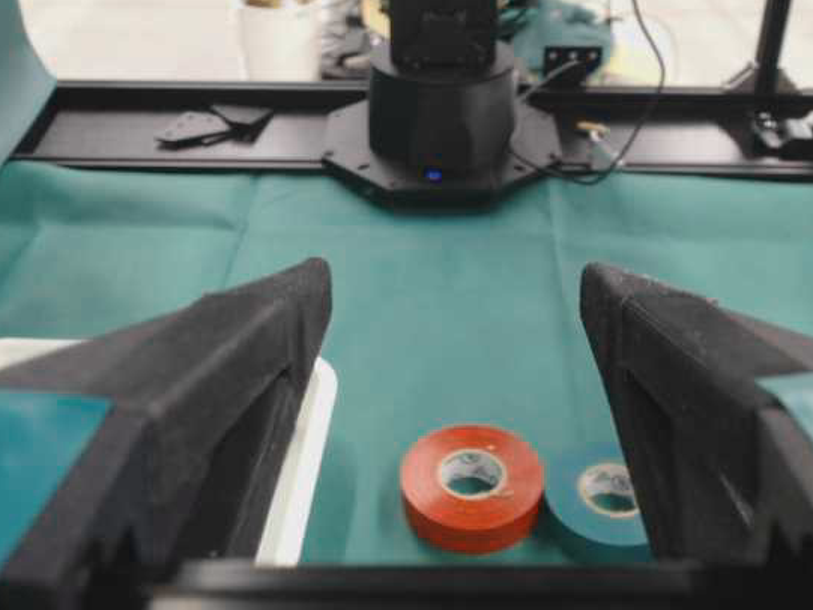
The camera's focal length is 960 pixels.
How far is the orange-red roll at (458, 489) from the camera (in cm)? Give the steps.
True span ≈ 7.1 cm
Endpoints: (401, 489), (543, 489)
Span in pixels = 543 - 401 = 142 px
Distance = focal length × true span / span in pixels = 960 × 7.1 / 142 = 48.0 cm
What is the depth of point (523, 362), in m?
0.604
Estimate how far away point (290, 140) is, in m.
0.903
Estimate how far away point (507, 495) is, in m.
0.479
